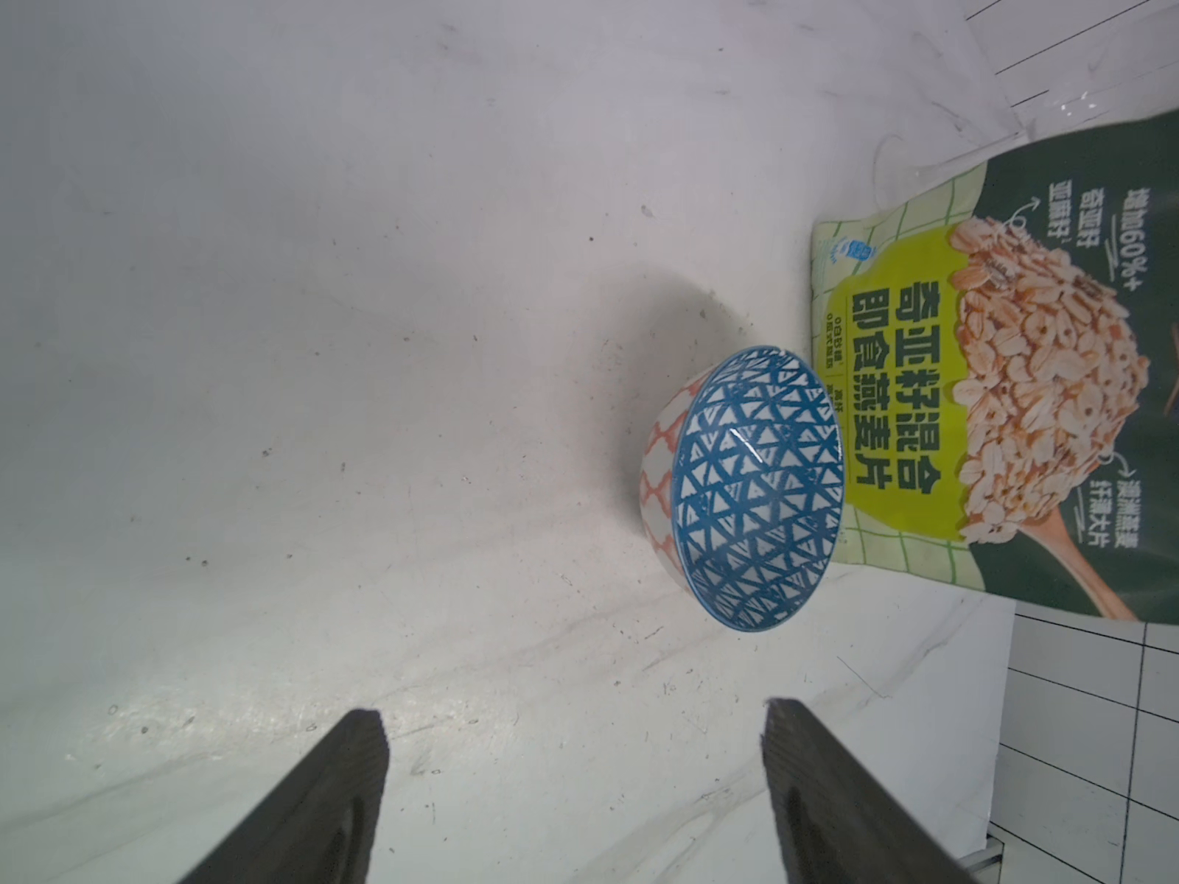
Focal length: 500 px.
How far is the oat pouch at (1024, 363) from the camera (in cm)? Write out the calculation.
Real size ≈ 21.1 cm
Endpoints: (1024, 146), (1024, 600)
Apparent size = 600 - 146 = 454 px
Distance = focal length * real size / apparent size = 500 * 21.1 / 454 = 23.2 cm
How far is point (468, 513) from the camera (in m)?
0.202
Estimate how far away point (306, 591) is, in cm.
17.1
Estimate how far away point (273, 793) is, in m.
0.070
